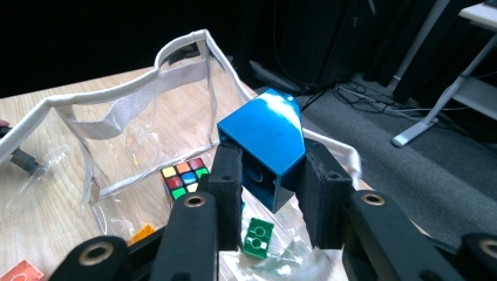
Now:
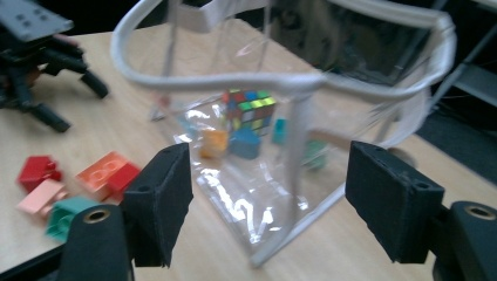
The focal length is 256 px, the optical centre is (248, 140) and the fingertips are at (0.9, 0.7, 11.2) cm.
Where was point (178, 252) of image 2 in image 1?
out of view
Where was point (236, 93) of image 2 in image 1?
[170, 177]
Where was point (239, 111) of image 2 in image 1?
[173, 200]
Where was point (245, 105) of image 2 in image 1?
[178, 193]
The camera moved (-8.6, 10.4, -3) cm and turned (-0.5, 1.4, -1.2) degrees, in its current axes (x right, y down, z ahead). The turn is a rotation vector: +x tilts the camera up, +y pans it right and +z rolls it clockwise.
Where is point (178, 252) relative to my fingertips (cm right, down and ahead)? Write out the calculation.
Same point in image 1: out of view, so can't triangulate
Depth by eye ≈ 24.6 cm
Right of the camera = (x - centre x) × depth / focal length = (178 - 248) × 24.6 / 256 = -6.7 cm
Down from the camera = (y - centre y) × depth / focal length = (252 - 140) × 24.6 / 256 = 10.8 cm
Offset = (right, down, depth) - fingertips = (-6.7, 10.8, 24.6) - (0.9, 0.7, 11.2) = (-7.6, 10.1, 13.4) cm
Between the fingers? no
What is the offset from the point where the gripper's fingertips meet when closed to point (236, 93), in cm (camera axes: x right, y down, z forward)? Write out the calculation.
Same point in image 1: (170, 177)
Lens distortion: small
With the camera's turn undone = (170, 177) rotated by (0.5, -1.4, 1.2) degrees = (162, 173)
Parallax in y = 173 - 93 = 80 px
Pixels from centre = 173 - 140 = 33 px
Depth = (focal length × move down - pixels from centre × move ahead) / parallax = (256 × 10.4 - 33 × (-3)) / 80 = (2662.4 - (-99)) / 80 = 2761.4 / 80 = 34.5 cm
Right of the camera = (x - centre x) × depth / focal length = (236 - 248) × 34.5 / 256 = -1.6 cm
Down from the camera = (y - centre y) × depth / focal length = (93 - 140) × 34.5 / 256 = -6.3 cm
Offset = (right, down, depth) - fingertips = (-1.6, -6.3, 34.5) - (0.9, 0.7, 11.2) = (-2.5, -7.0, 23.3) cm
Between the fingers? no
